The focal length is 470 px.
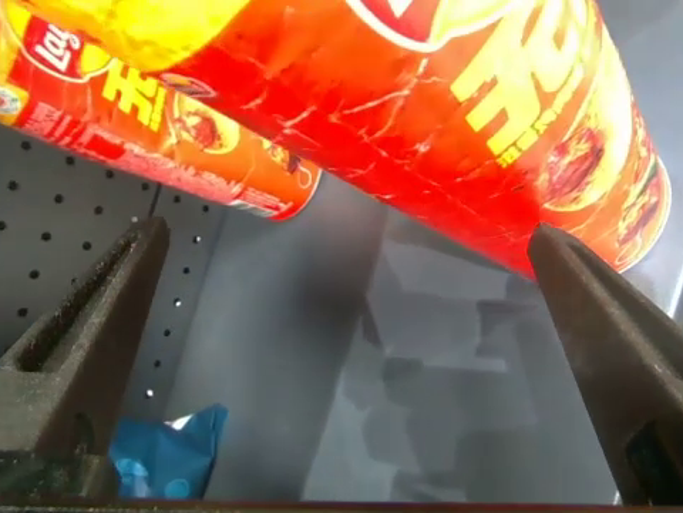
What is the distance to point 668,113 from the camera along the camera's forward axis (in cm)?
19.1

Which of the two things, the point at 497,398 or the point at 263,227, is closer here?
the point at 497,398

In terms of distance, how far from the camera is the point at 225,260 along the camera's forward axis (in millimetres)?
348

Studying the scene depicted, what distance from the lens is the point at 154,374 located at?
0.35 m

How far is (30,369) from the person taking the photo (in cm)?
7.4

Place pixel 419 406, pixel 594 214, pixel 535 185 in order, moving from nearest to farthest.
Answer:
pixel 535 185 → pixel 594 214 → pixel 419 406

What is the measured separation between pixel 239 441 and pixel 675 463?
257 mm

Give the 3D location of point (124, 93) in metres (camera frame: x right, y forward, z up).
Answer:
(-0.100, 0.206, 0.075)

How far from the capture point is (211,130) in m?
0.24

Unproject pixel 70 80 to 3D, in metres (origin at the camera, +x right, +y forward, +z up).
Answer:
(-0.115, 0.188, 0.075)

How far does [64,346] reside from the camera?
7.9 centimetres

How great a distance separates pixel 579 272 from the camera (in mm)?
103

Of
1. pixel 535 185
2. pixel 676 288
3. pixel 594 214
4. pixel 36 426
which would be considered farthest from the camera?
pixel 676 288

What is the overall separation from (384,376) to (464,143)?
0.542ft

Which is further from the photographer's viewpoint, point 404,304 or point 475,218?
point 404,304

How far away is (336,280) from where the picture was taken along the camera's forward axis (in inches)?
10.59

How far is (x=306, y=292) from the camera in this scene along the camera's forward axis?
0.28 m

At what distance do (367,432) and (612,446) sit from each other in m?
0.16

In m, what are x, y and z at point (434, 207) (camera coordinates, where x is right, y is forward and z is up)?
(0.022, 0.114, 0.012)

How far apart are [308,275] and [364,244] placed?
4.4cm

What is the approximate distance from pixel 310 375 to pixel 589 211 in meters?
0.18

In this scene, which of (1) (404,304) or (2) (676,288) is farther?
(1) (404,304)

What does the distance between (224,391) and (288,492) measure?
0.09 metres
